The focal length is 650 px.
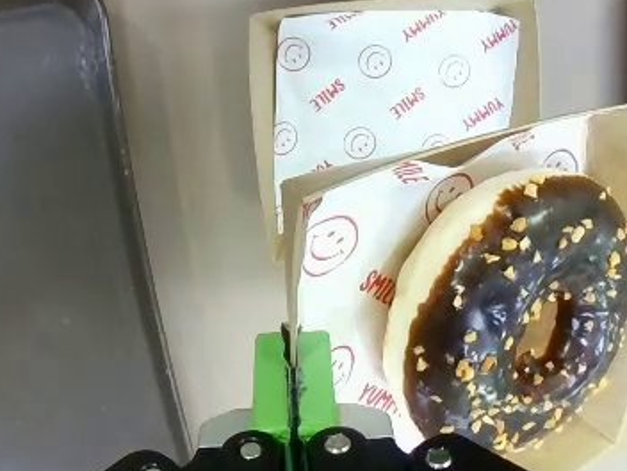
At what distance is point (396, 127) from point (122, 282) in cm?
18.0

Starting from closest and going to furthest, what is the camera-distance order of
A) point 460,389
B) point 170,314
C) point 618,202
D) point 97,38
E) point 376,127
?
point 460,389 < point 618,202 < point 97,38 < point 376,127 < point 170,314

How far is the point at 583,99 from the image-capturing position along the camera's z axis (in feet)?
1.130

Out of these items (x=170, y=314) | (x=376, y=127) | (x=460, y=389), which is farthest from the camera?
(x=170, y=314)

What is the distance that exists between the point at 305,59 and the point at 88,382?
0.244 metres

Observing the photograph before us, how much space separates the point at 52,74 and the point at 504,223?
10.19 inches

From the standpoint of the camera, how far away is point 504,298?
15.8 centimetres

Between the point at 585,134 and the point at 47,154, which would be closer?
the point at 585,134

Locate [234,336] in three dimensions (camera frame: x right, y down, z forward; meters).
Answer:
(-0.048, 0.062, 0.390)

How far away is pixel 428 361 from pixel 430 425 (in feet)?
0.072

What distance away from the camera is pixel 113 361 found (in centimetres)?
38.8

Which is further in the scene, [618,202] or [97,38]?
[97,38]

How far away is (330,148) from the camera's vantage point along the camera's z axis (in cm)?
34.5

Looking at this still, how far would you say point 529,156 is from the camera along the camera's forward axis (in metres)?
0.168

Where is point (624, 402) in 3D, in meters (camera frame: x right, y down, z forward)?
(0.110, 0.061, 0.207)

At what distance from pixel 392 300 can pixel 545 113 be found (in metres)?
0.233

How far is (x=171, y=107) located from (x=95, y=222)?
0.079 m

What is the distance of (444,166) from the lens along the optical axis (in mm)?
154

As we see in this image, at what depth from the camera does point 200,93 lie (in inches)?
12.97

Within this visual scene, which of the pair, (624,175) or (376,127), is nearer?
(624,175)

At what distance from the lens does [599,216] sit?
0.168m

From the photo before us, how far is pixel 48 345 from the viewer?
1.248ft

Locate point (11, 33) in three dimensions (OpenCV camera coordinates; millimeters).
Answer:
(-162, -104, 306)
